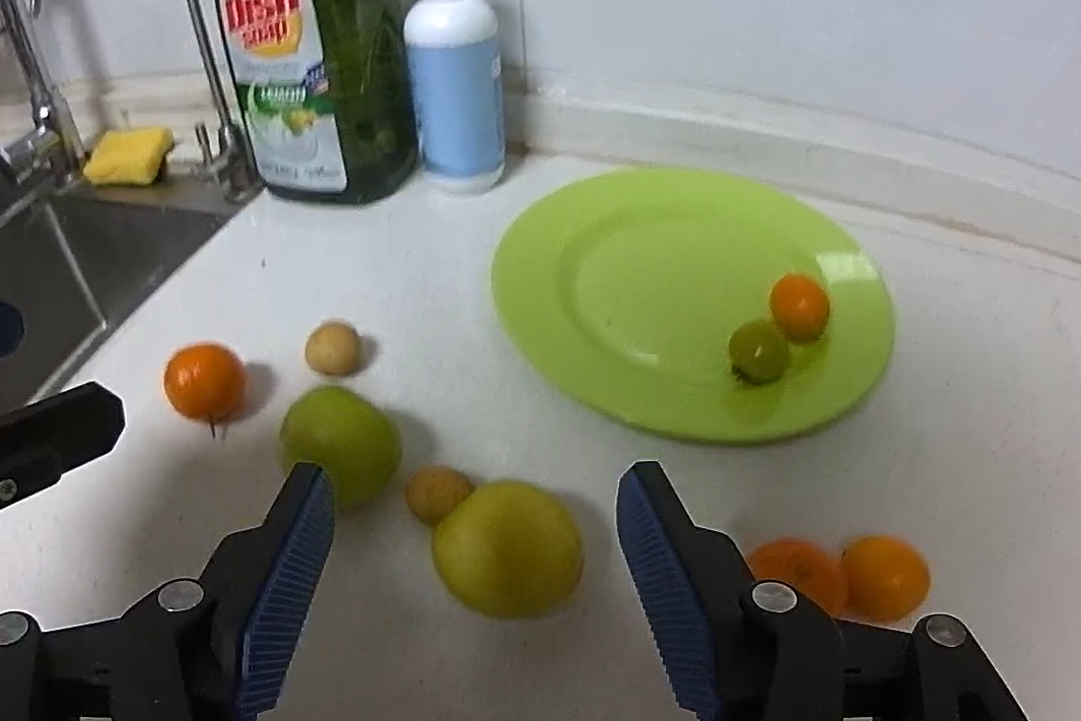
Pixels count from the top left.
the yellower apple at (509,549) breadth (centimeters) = 5
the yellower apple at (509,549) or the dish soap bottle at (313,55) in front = yellower apple
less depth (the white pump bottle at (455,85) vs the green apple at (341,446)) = green apple
